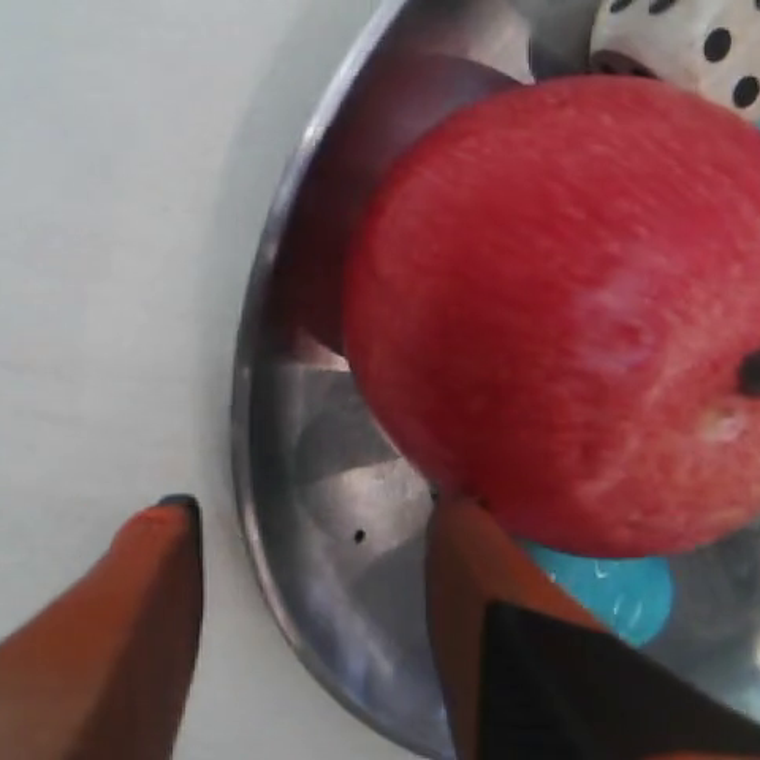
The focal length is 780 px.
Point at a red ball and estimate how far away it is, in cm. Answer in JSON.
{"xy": [585, 303], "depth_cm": 10.6}
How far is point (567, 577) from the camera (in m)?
0.16
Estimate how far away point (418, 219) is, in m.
0.12
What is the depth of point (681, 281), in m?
0.10
